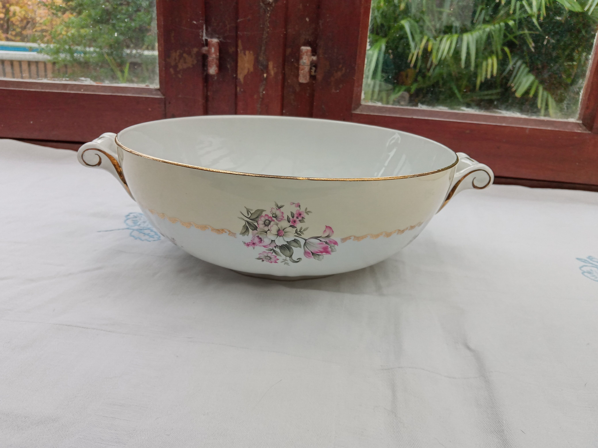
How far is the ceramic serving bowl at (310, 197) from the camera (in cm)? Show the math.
Opposite edges: (78, 153), (493, 182)
Physical size: about 31.5 cm
Apparent size = sqrt((493 - 78)^2 + (182 - 153)^2) = 416 px
Focal length: about 480 px
Distance from the camera = focal length * physical size / apparent size = 480 * 31.5 / 416 = 36.3 cm
